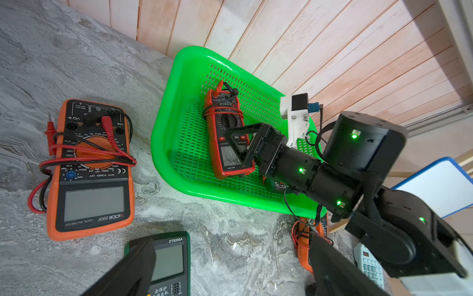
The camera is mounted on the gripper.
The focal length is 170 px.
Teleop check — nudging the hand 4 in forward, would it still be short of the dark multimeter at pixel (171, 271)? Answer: no
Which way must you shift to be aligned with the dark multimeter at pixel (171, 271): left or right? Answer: left
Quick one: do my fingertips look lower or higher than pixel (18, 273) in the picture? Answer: higher
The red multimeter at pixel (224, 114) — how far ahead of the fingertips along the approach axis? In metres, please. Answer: 0.26 m
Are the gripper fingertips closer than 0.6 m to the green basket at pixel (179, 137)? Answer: yes
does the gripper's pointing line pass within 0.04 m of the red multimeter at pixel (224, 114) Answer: yes
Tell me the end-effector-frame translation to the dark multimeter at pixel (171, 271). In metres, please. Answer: 0.08 m to the left; 0.16 m down; 0.07 m forward
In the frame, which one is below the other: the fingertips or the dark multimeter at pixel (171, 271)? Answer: the dark multimeter at pixel (171, 271)
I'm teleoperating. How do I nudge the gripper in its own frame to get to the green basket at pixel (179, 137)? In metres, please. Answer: 0.10 m to the left; 0.04 m down; 0.24 m forward
